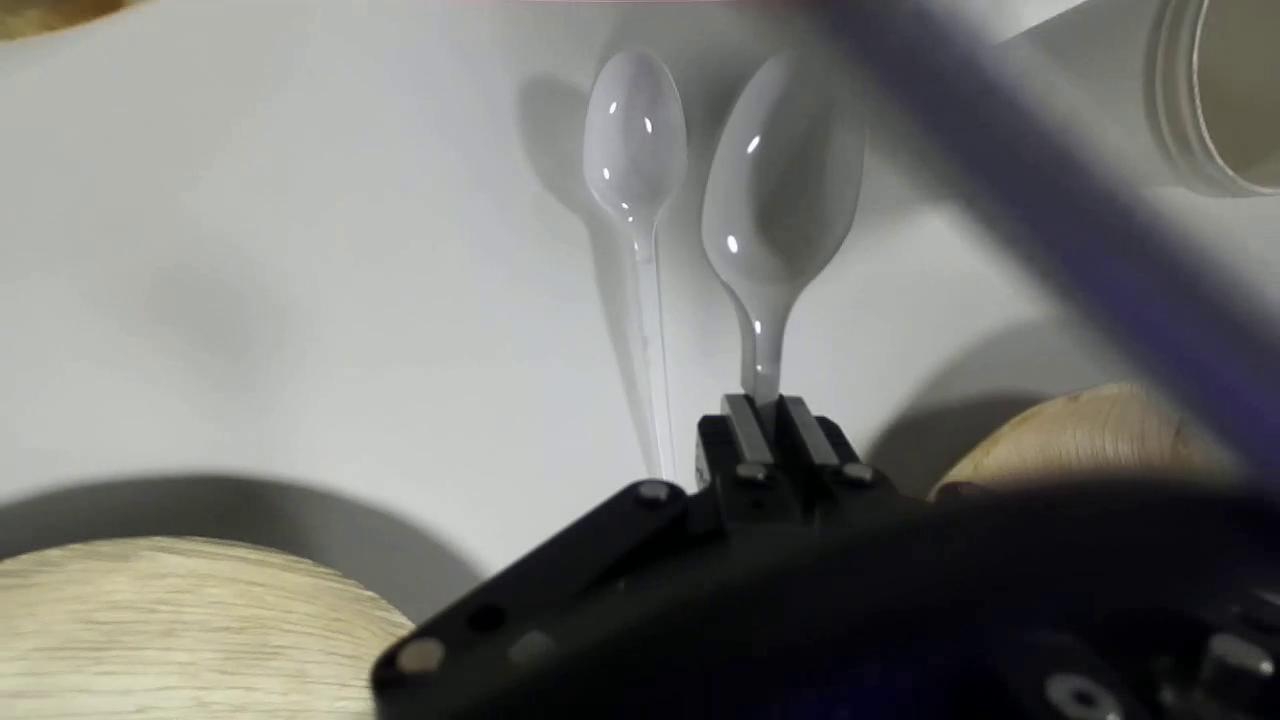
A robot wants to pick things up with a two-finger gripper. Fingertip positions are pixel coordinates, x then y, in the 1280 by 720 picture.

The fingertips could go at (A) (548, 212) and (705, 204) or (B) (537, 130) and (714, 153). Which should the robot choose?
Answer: B

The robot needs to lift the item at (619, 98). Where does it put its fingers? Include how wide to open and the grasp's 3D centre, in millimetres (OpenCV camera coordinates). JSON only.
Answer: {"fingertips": [[548, 143], [704, 144]], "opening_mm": 56, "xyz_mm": [0, -75, 238]}

